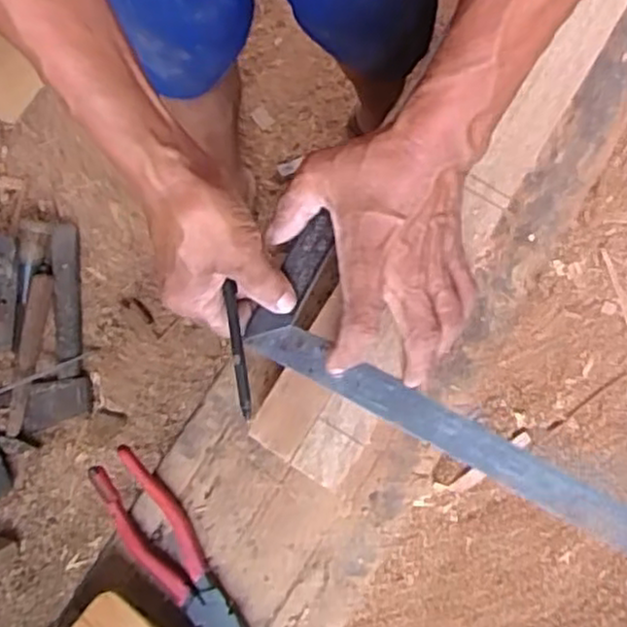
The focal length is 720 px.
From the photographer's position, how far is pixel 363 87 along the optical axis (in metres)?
1.030

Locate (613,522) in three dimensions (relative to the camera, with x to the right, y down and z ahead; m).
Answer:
(0.190, 0.132, 0.467)

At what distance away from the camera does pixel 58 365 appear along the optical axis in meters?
1.148

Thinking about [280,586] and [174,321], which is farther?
[174,321]

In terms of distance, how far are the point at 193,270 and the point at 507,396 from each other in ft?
1.684

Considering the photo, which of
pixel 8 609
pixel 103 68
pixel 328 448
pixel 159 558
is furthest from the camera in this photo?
pixel 8 609

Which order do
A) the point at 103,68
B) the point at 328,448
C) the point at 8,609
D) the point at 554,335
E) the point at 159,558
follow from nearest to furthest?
the point at 103,68, the point at 328,448, the point at 159,558, the point at 554,335, the point at 8,609

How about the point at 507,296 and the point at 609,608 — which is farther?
the point at 609,608

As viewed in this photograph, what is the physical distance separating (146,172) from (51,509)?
82.8 cm

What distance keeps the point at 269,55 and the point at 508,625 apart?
3.243 ft

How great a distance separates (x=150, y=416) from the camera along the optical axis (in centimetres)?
111.8

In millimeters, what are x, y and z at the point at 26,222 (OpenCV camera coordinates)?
(-487, -156, 1215)

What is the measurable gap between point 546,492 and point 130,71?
14.59 inches

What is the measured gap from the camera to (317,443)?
47.9 centimetres

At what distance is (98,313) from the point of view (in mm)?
1179

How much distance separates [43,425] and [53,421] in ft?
0.055

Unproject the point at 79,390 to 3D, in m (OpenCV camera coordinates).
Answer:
(-0.368, 0.119, 1.143)

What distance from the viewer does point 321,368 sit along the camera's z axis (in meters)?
0.485

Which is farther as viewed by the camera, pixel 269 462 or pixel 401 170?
pixel 269 462

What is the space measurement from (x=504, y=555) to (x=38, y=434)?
0.704 meters

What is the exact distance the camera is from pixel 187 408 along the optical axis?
3.665 ft

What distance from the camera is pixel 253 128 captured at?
1.240m

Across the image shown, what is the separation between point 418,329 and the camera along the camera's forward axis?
1.500 feet
